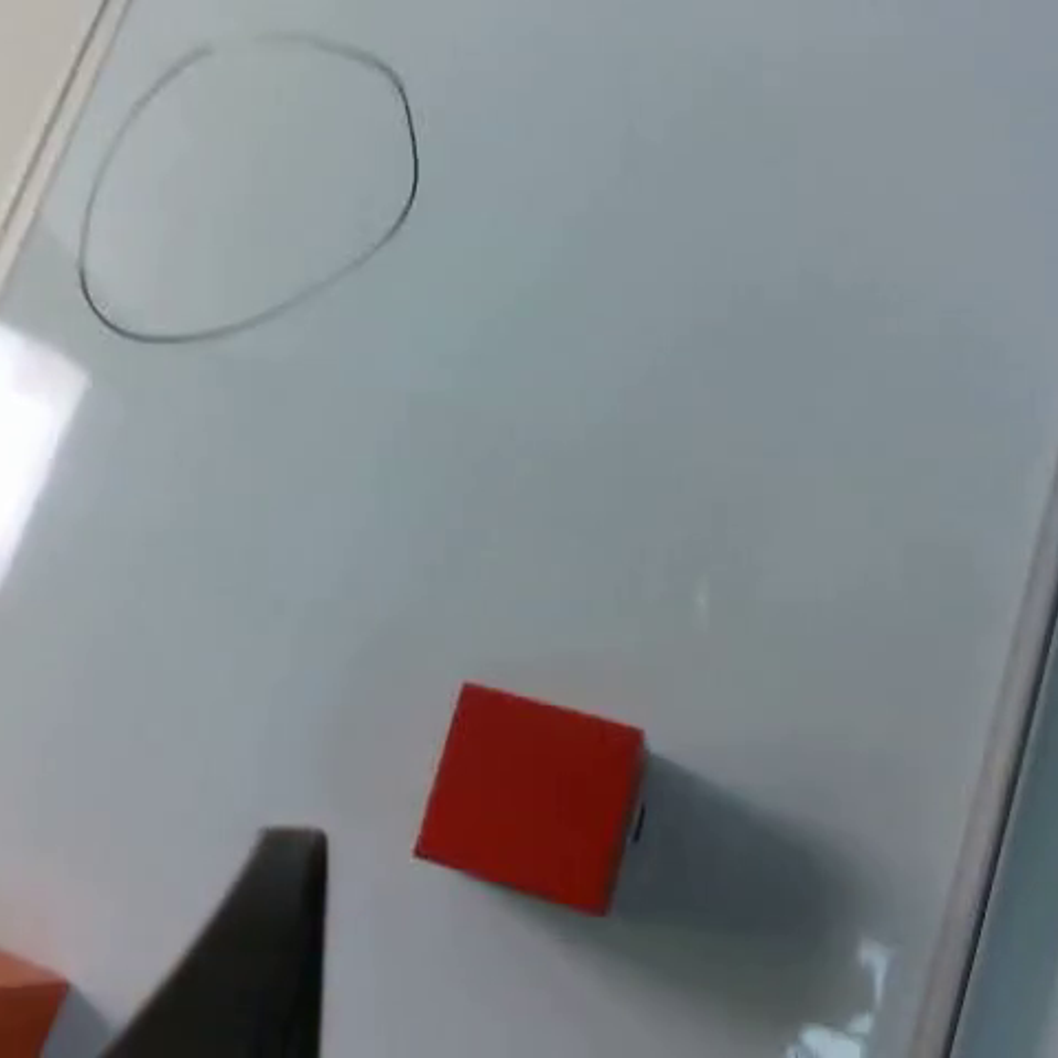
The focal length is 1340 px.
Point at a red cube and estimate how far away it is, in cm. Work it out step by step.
Pixel: (534, 794)
Edges: (439, 770), (630, 825)
Apparent span = sqrt((630 - 439)^2 + (825 - 770)^2) = 199 px
Real span: about 5.1 cm
Depth = focal length * real span / apparent span = 1340 * 5.1 / 199 = 34.3 cm
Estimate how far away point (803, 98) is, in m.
0.446
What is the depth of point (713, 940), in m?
0.378
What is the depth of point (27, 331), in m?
0.501
